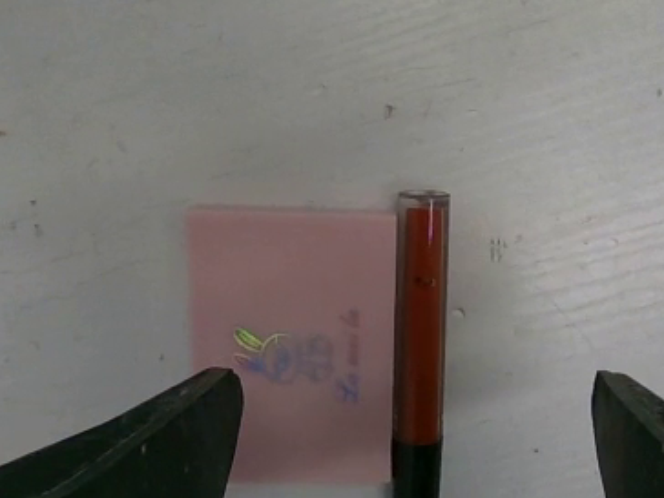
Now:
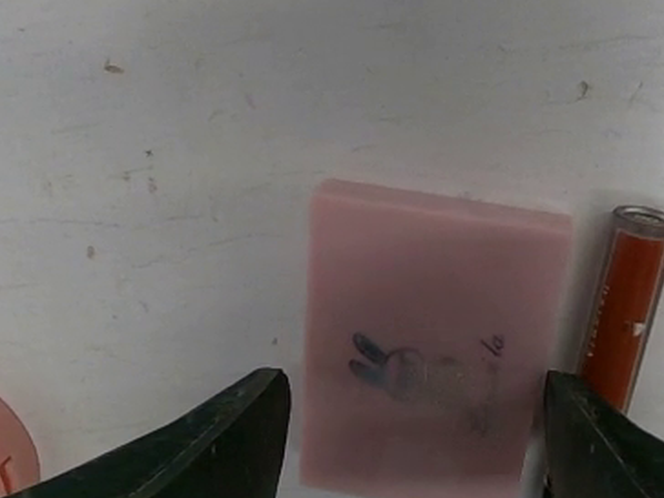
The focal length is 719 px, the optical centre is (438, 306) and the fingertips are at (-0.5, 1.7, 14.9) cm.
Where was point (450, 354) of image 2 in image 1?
[316, 334]
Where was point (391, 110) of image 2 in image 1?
[241, 142]
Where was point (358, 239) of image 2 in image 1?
[227, 247]
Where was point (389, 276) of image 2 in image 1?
[256, 274]
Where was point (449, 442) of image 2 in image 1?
[325, 414]
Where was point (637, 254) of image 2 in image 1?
[423, 222]
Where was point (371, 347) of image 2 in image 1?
[249, 341]
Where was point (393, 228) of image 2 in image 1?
[254, 234]
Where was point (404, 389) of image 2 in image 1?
[281, 372]
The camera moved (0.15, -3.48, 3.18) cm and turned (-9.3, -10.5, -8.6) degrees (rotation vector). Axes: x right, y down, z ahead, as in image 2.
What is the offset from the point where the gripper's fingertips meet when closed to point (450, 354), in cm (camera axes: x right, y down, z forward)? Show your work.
Match in image 1: (316, 334)
Lens distortion: small
Corrected for the turn = (316, 334) rotated by (9.3, 10.5, 8.6) degrees = (454, 209)
Parallax in y = 209 - 354 = -145 px
Pixels from centre = 209 - 306 = -97 px
Depth = (focal length * move down - pixels from centre * move ahead) / parallax = (719 * (-3.48) - (-97) * 3.18) / (-145) = (-2502.12 - (-308.46)) / (-145) = -2193.66 / (-145) = 15.1 cm
Right of the camera = (x - centre x) * depth / focal length = (450 - 438) * 15.1 / 719 = 0.3 cm
Down from the camera = (y - centre y) * depth / focal length = (354 - 306) * 15.1 / 719 = 1.0 cm
Offset = (right, down, depth) - fingertips = (0.3, 1.0, 15.1) - (-0.5, 1.7, 14.9) = (0.8, -0.7, 0.2) cm
Between the fingers? maybe
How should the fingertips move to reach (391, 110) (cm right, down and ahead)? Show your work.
Match in image 1: (241, 142)
Lens distortion: small
Corrected for the turn = (241, 142) rotated by (9.3, 10.5, 8.6) degrees = (406, 2)
Parallax in y = 2 - 110 = -108 px
Pixels from centre = 2 - 306 = -304 px
Depth = (focal length * move down - pixels from centre * move ahead) / parallax = (719 * (-3.48) - (-304) * 3.18) / (-108) = (-2502.12 - (-966.72)) / (-108) = -1535.4 / (-108) = 14.2 cm
Right of the camera = (x - centre x) * depth / focal length = (391 - 438) * 14.2 / 719 = -0.9 cm
Down from the camera = (y - centre y) * depth / focal length = (110 - 306) * 14.2 / 719 = -3.9 cm
Offset = (right, down, depth) - fingertips = (-0.9, -3.9, 14.2) - (-0.5, 1.7, 14.9) = (-0.4, -5.6, -0.7) cm
Between the fingers? no
